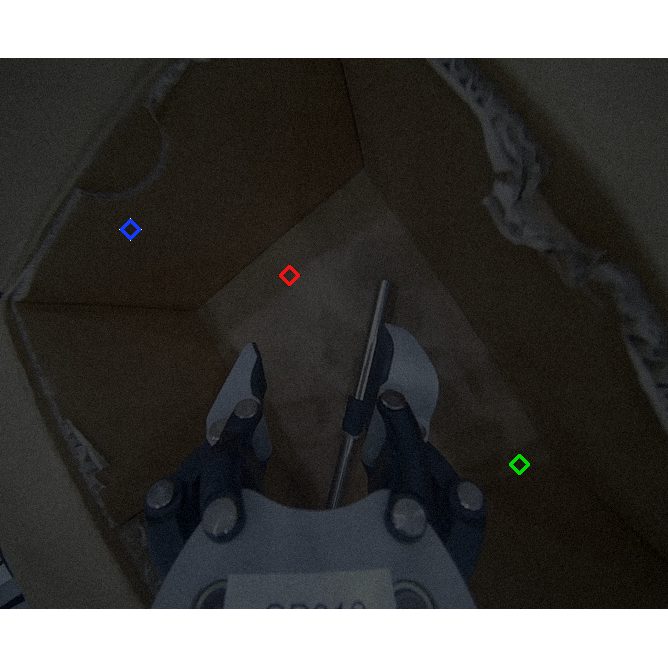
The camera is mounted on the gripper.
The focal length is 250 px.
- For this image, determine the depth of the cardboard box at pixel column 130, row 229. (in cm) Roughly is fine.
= 14
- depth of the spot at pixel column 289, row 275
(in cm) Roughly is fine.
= 24
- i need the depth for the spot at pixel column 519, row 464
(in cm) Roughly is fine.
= 20
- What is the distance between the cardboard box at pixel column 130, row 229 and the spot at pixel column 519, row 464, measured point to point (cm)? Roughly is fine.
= 32
